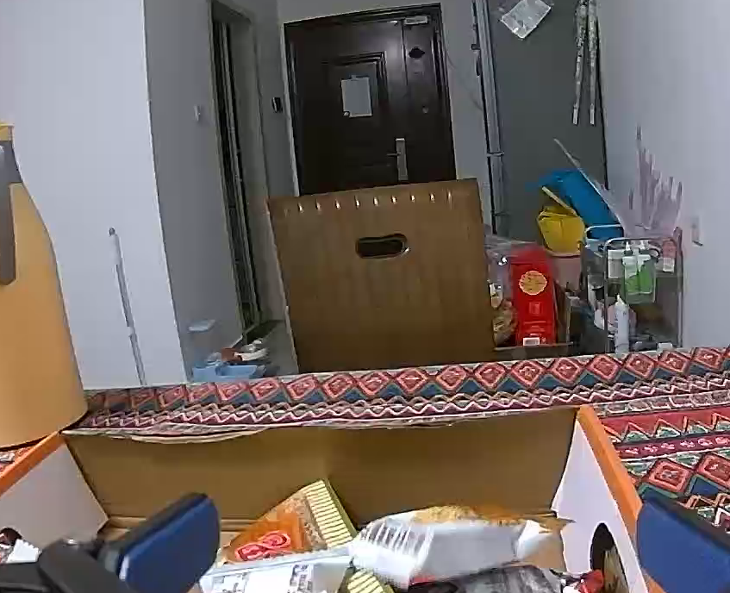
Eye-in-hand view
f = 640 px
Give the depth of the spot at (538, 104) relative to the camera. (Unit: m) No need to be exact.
I'd estimate 2.8 m.
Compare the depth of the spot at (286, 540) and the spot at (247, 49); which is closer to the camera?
The spot at (286, 540), by the look of it.
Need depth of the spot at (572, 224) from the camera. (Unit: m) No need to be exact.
Around 2.5 m.
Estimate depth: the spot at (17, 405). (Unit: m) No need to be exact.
About 0.5 m from the camera.
